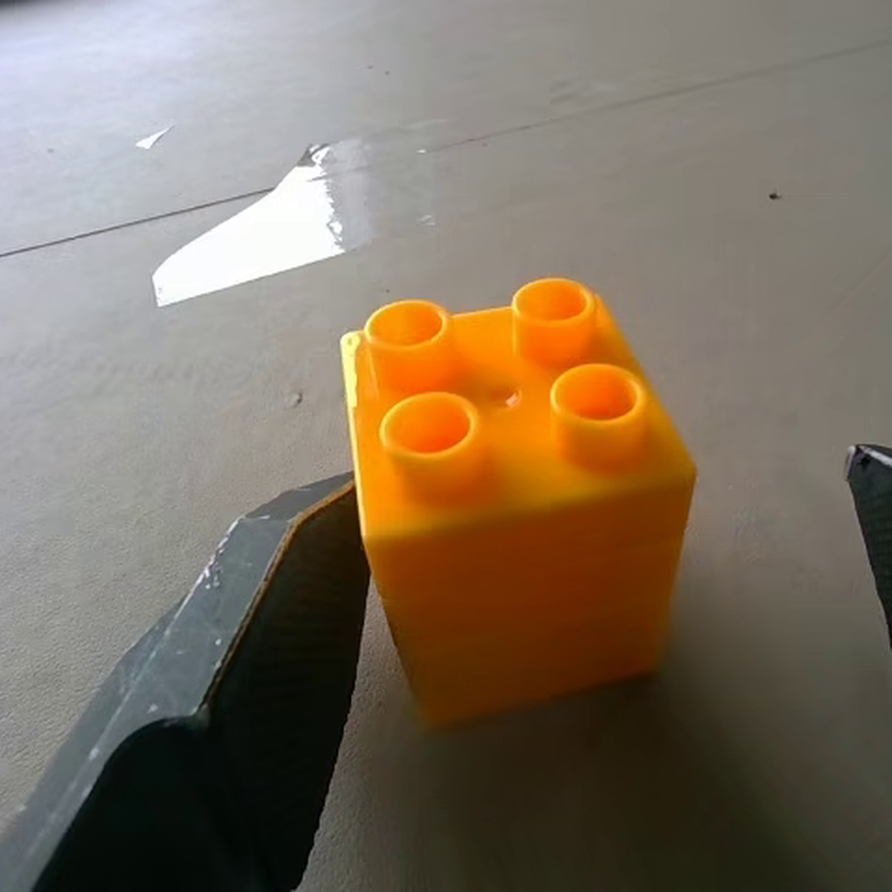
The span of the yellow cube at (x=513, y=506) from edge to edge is 34 millimeters.
